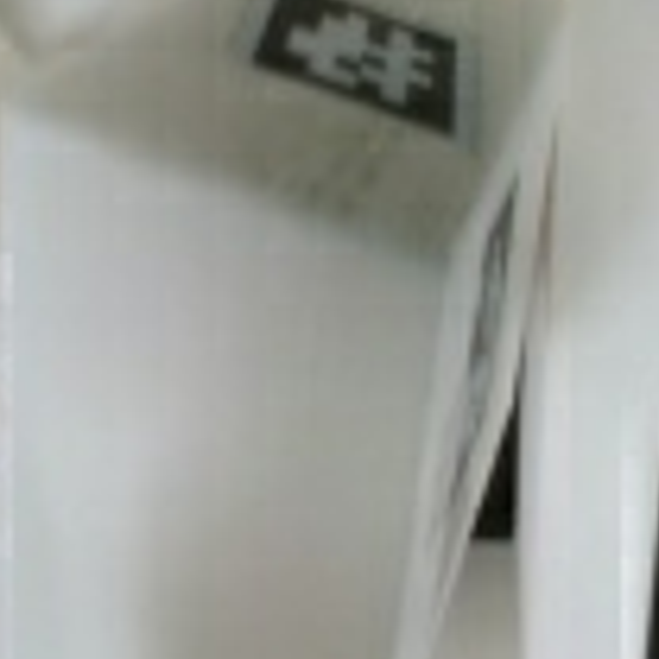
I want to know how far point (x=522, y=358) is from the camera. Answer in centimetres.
16.0 centimetres.
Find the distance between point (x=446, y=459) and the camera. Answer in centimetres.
9.5 centimetres.
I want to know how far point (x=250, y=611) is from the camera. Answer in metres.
0.088 metres.
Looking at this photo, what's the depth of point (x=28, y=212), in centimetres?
8.1 centimetres.
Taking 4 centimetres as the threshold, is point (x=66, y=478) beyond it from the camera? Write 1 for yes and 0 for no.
1
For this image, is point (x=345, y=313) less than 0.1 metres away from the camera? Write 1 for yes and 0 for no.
1
